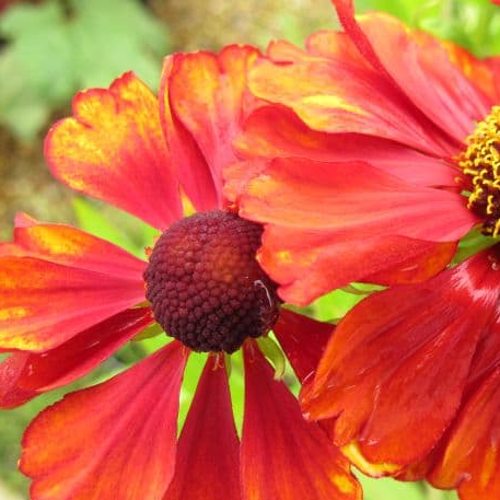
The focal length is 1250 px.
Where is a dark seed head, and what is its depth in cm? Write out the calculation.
Location: (210, 282)
Edges: (190, 216), (232, 351)
Size in the image = √((232 - 190)² + (351 - 216)²) = 141 px
True size ≈ 1.3 cm
Depth = focal length · true size / size in the image = 1250 · 1.3 / 141 = 11.5 cm
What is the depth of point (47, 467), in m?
0.11
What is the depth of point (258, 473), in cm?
11.0
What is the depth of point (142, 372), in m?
0.12
